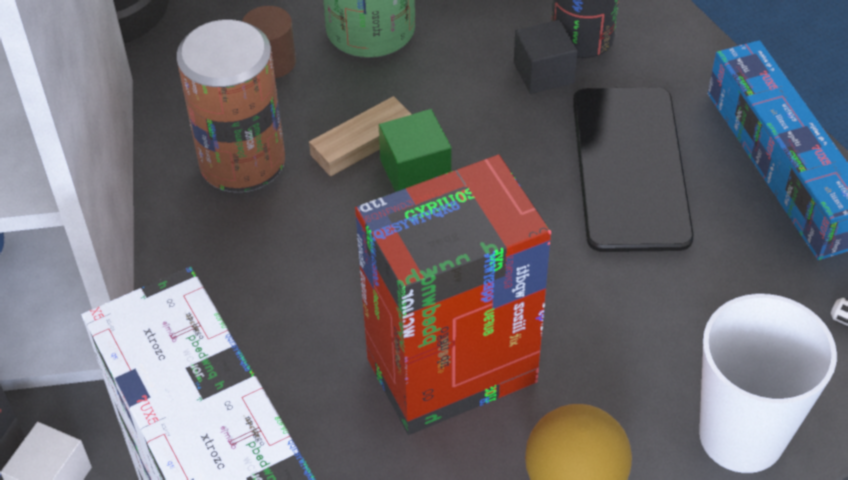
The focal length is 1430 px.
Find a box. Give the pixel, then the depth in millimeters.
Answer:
[453,291], 843 millimeters

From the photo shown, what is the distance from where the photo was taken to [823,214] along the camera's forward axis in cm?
100.5

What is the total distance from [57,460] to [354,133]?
34.5 centimetres

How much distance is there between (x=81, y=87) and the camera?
0.889m

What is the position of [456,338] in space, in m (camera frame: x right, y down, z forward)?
(0.020, 0.061, 0.883)

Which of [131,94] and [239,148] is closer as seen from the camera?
[239,148]

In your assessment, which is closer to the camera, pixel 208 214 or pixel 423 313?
pixel 423 313

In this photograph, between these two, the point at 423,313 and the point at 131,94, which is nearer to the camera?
the point at 423,313

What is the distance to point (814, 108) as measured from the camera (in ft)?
7.050

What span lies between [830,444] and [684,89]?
0.330 m

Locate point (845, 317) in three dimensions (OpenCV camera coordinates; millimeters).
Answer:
(292, 54, 987)

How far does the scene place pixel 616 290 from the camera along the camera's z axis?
3.343 feet

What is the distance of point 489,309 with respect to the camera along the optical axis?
2.872ft

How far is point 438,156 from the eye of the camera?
1.051 m

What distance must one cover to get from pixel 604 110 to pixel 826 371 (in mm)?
331

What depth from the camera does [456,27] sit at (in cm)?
118.9

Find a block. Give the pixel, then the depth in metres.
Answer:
(354, 137), 1.093 metres

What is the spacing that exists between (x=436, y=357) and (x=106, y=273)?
217 millimetres

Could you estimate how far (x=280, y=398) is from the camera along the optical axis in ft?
3.172
